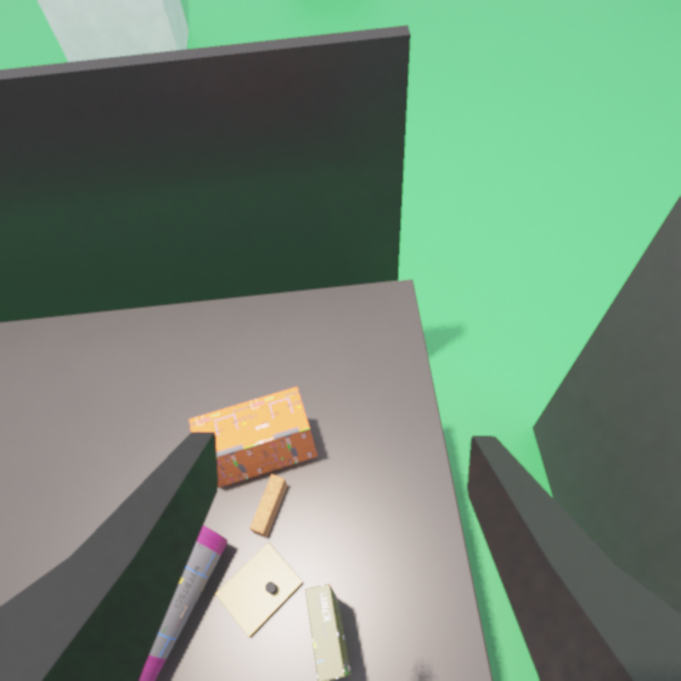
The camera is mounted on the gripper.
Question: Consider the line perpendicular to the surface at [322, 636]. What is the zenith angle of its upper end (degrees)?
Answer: 0 deg

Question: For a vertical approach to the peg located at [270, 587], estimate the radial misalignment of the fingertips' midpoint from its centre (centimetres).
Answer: 9.1 centimeters

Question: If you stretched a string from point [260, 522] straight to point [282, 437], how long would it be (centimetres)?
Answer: 8.9 centimeters

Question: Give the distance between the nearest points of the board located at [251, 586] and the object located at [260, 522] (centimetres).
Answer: 0.6 centimeters

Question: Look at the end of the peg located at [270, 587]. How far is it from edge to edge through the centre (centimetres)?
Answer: 1.0 centimeters

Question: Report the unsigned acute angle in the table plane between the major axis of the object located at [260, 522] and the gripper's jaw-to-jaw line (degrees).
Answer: 72 deg

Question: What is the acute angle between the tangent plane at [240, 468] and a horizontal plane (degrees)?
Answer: 90 deg

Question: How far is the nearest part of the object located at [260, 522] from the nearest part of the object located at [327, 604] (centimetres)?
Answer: 7.7 centimeters

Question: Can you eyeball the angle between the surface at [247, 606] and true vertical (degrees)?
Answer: 90 deg

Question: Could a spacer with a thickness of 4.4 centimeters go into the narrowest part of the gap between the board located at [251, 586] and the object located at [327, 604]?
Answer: no

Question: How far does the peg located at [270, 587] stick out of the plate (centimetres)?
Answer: 1.3 centimeters

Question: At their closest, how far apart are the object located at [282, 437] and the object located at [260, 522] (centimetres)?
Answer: 1.2 centimeters

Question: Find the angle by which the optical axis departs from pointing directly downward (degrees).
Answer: 32 deg

